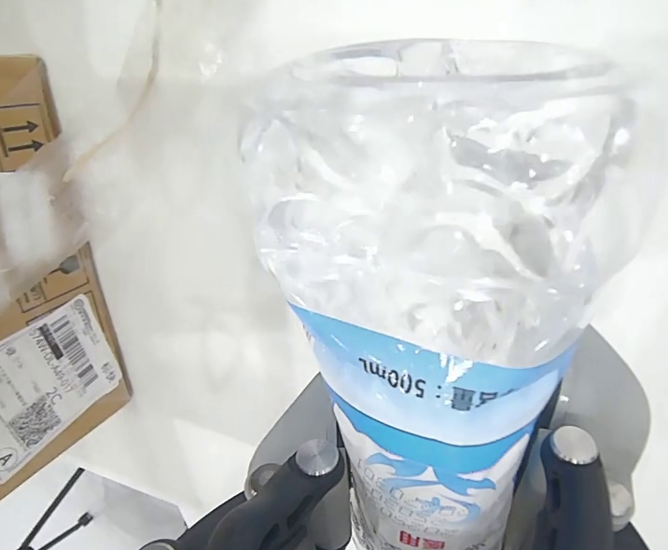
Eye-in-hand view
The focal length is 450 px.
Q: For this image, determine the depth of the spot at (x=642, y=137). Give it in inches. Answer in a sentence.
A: The spot at (x=642, y=137) has a depth from the camera of 6.0 inches.
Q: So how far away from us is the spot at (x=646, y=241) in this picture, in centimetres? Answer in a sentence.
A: Along the camera's viewing axis, the spot at (x=646, y=241) is 16.4 centimetres out.
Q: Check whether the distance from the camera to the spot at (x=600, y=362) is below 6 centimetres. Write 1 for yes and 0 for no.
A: 0
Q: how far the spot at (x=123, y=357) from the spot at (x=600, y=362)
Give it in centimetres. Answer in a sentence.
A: In the real scene, the spot at (x=123, y=357) and the spot at (x=600, y=362) are separated by 34.1 centimetres, point to point.
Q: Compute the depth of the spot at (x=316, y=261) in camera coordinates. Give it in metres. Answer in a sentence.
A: The spot at (x=316, y=261) appears at a camera distance of 0.071 metres.
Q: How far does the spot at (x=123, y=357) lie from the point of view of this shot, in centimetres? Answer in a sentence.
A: Seen from the camera, the spot at (x=123, y=357) lies at a depth of 35.4 centimetres.
